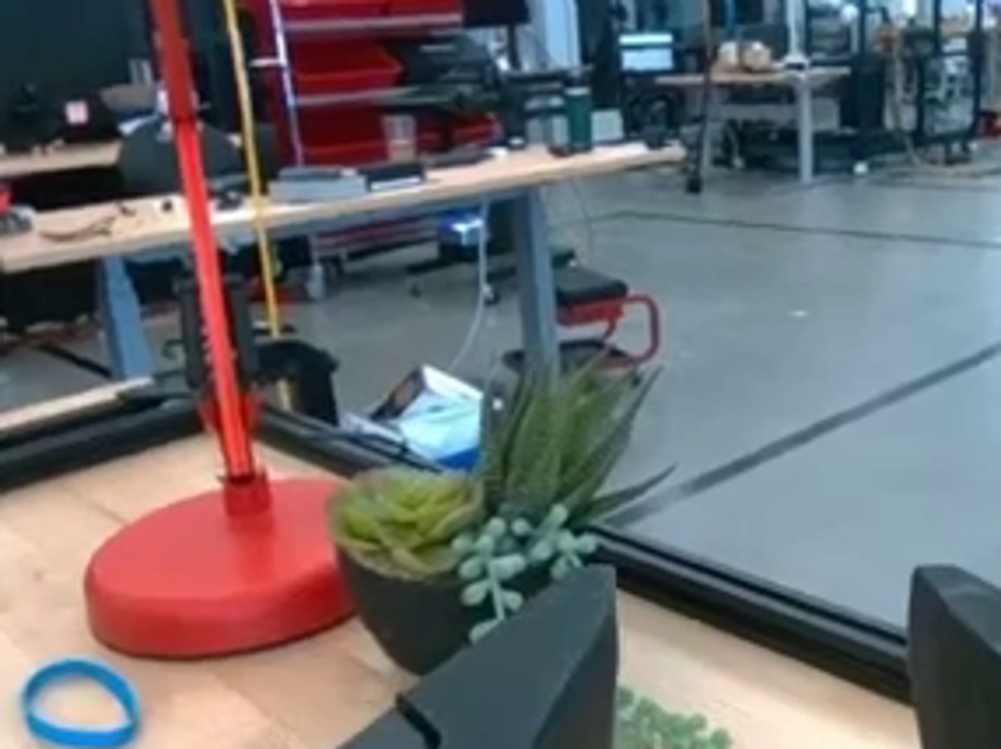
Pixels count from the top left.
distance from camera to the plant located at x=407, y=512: 44 centimeters.
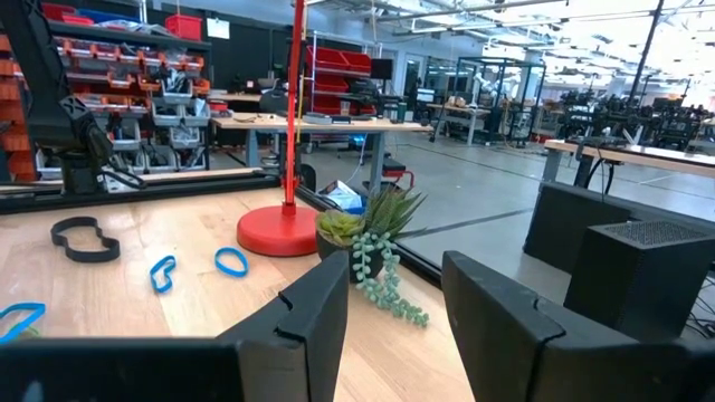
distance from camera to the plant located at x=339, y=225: 44 centimeters.
